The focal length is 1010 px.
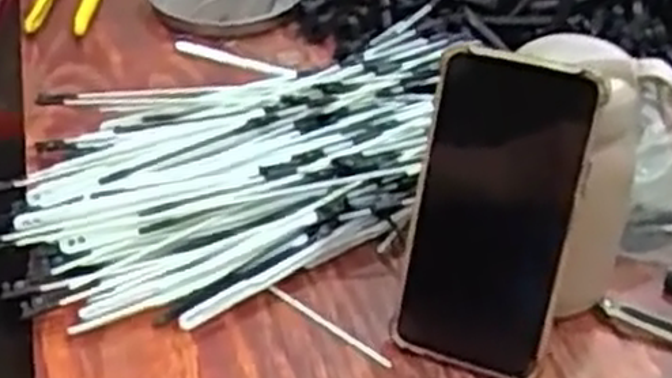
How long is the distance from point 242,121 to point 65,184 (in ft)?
0.397

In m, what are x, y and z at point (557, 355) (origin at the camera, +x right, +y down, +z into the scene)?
(0.114, 0.086, 0.557)

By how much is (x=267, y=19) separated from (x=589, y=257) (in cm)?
35.6

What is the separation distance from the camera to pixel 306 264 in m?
0.590

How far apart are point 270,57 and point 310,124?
16.3cm

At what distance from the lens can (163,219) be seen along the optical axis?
1.884 ft

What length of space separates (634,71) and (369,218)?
174 mm

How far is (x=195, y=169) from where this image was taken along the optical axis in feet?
2.008

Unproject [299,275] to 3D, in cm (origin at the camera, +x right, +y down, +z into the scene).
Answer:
(-2.1, 4.9, 58.6)

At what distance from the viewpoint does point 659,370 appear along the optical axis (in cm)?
55.9

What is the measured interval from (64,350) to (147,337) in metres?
0.045

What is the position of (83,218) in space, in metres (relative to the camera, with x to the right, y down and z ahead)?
(-0.143, 0.017, 0.567)

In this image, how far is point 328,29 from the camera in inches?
31.92

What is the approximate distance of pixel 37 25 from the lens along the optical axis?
80.0cm

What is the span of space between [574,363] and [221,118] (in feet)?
0.858

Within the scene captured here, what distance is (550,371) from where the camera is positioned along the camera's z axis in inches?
21.59

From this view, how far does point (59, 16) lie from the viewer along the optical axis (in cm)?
81.4

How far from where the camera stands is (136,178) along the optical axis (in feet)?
1.984
